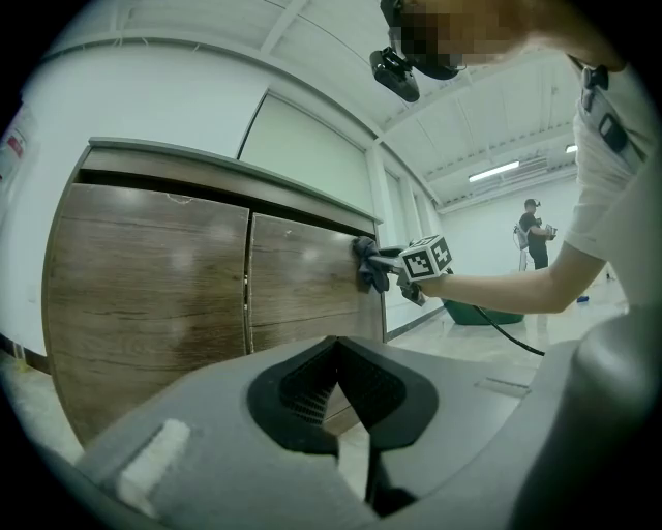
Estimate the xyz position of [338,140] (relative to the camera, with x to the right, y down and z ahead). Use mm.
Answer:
(81, -1492, 1661)

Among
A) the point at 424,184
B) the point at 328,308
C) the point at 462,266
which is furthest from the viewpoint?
the point at 462,266

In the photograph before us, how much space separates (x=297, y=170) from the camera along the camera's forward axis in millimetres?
1176

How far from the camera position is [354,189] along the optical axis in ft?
5.388

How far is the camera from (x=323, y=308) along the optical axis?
1.043 feet

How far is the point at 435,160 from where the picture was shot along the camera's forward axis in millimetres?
2395

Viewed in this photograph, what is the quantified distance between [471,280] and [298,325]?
353mm

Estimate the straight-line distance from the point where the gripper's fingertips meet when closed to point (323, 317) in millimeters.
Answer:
216

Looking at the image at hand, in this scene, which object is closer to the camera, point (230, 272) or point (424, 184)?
point (230, 272)

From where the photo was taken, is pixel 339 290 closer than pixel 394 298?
Yes

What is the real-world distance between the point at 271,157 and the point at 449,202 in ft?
14.706

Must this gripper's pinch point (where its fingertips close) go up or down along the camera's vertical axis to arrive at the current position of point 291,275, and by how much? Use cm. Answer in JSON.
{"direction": "up", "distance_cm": 2.4}

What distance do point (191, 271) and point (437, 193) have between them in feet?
14.596

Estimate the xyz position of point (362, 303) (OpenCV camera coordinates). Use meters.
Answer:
(0.079, 0.115, 0.395)

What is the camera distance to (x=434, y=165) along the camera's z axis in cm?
250.1

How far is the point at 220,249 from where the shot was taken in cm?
21.6

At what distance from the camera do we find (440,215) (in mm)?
3701

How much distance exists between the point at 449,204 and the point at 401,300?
353.8 centimetres

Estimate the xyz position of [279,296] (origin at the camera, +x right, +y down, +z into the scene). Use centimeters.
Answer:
(-9.3, 6.5, 26.5)

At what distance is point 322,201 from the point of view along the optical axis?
364 millimetres

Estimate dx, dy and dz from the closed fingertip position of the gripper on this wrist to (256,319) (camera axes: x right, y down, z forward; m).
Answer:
(-0.133, 0.044, 0.122)

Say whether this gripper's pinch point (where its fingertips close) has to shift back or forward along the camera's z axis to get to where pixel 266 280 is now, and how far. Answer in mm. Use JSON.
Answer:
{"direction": "forward", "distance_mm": 146}

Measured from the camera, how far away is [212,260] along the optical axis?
206 millimetres

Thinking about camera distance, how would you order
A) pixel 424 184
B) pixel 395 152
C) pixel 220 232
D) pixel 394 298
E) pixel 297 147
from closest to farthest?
pixel 220 232 → pixel 297 147 → pixel 394 298 → pixel 395 152 → pixel 424 184

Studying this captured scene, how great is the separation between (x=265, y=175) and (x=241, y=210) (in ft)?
0.291

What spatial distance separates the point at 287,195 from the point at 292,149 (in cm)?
123.0

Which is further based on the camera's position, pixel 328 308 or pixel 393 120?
pixel 393 120
